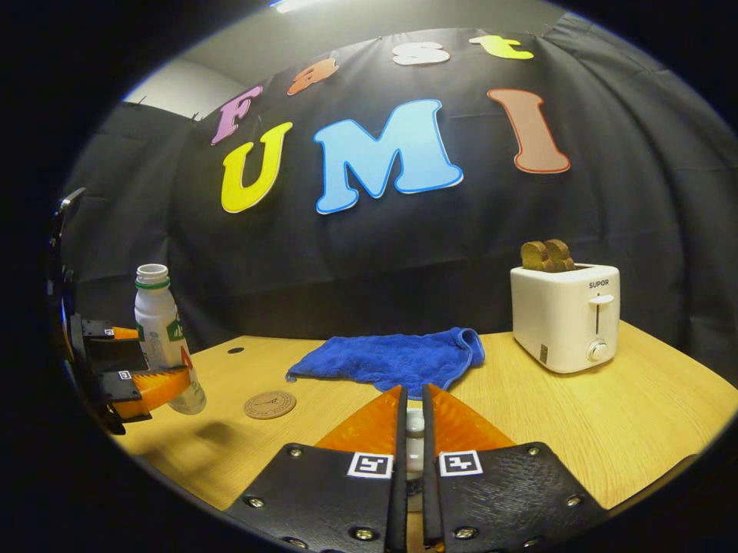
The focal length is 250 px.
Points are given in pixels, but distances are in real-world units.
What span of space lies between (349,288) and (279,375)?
0.27 meters

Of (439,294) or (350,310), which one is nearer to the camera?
(439,294)

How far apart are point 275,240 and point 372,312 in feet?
1.09

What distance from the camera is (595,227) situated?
0.39 metres

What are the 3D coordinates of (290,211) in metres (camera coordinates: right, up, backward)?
(-0.205, 0.188, -0.591)

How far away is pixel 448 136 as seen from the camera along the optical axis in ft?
1.54

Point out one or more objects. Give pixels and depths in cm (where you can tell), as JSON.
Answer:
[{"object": "teapot lid", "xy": [414, 430]}, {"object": "white toaster", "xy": [566, 316], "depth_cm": 22.0}, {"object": "crumpled blue cloth", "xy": [390, 357], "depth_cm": 39.0}, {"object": "round coaster", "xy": [270, 404], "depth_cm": 30.0}, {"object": "bottle", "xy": [161, 338]}]

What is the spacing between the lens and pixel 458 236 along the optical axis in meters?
0.48

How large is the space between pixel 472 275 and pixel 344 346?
1.047 feet

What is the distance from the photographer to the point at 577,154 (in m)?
0.38

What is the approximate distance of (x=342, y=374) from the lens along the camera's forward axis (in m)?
0.38

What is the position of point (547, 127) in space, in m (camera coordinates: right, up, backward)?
(0.443, 0.462, -0.398)

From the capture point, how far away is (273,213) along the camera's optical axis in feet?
2.00

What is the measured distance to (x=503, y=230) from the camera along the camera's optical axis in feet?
1.49

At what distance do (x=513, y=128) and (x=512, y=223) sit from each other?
300 mm

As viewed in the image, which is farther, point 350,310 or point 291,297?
point 291,297

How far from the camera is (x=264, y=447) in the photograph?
194mm

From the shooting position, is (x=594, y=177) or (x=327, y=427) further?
(x=594, y=177)
